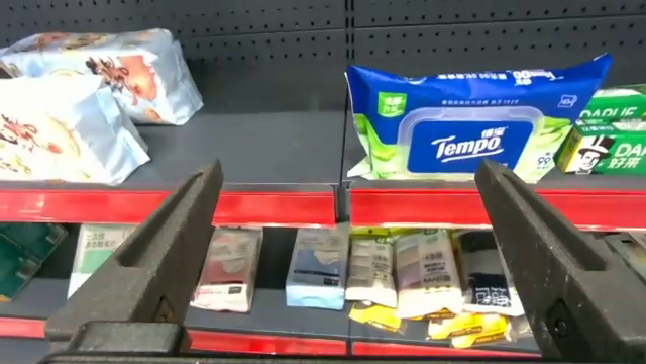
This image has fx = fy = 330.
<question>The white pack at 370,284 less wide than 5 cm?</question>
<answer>Nope.</answer>
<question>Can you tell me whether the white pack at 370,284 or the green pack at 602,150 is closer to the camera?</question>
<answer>The green pack, by the look of it.</answer>
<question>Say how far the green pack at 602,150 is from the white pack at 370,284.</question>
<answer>45.1 cm or so.</answer>
